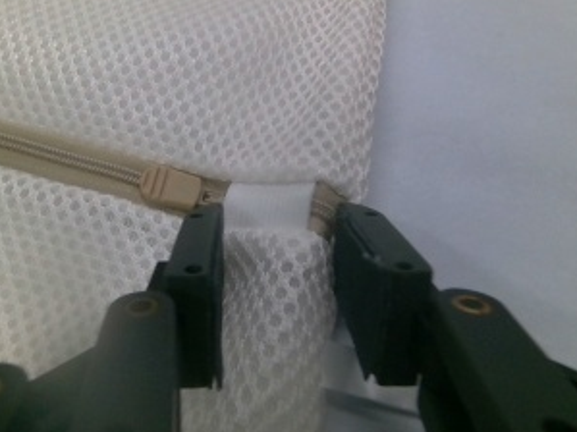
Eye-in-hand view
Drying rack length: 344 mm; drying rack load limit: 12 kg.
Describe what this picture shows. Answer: Two dark gripper fingers are positioned around the end of a white mesh fabric item with a tan zipper, lying on a plain pale surface.
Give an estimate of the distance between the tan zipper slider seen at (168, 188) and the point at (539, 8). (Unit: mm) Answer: 160
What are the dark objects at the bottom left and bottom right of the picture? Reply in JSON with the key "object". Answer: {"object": "gripper fingers"}
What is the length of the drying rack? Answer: The drying rack is 344 mm long.
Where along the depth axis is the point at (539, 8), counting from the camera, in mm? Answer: 172
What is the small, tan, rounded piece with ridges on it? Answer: A zipper slider
